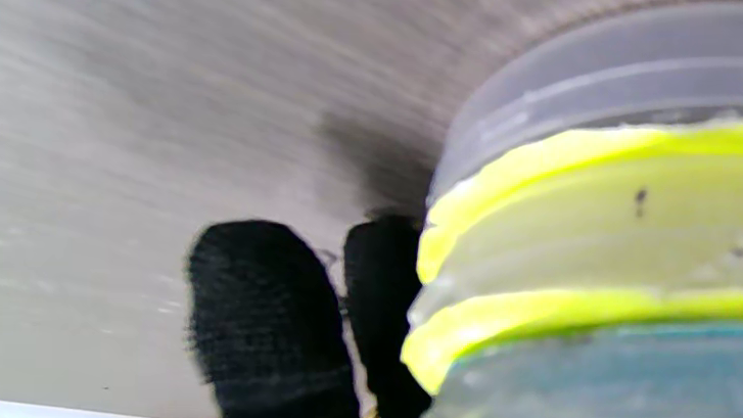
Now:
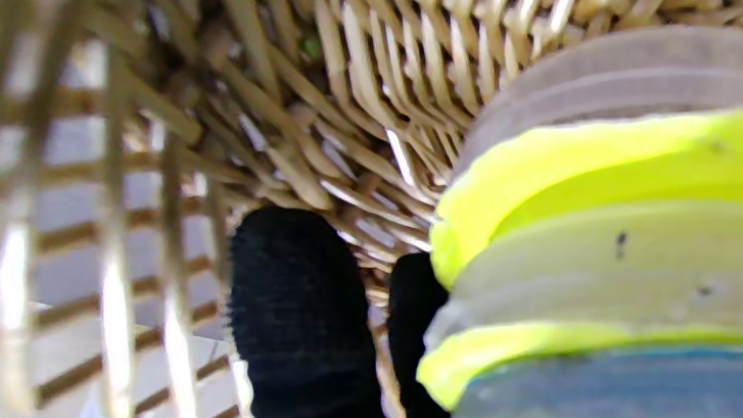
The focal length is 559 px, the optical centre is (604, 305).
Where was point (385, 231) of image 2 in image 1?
out of view
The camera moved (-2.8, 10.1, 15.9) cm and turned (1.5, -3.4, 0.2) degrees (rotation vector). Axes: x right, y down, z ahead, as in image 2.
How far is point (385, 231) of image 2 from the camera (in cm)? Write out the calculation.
In image 1: out of view, so can't triangulate
Estimated depth ≈ 12.5 cm
